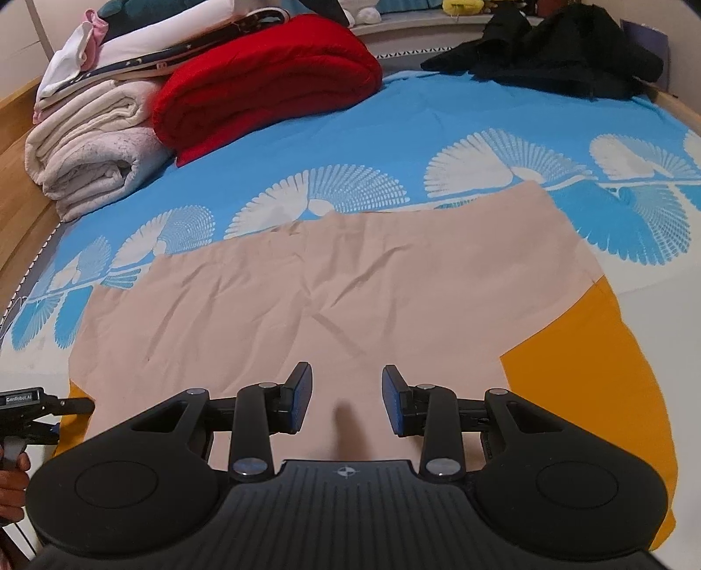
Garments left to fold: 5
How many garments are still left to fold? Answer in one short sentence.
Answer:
There are 5 garments left to fold.
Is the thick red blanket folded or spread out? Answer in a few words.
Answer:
Folded up
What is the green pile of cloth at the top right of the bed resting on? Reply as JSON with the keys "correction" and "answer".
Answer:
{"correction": "The pile of cloth at the top right is black, not green.", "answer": "It is resting on the bed."}
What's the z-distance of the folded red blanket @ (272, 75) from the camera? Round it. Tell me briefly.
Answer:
Maybe 24 inches.
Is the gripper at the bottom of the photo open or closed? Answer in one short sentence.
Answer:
The gripper is open.
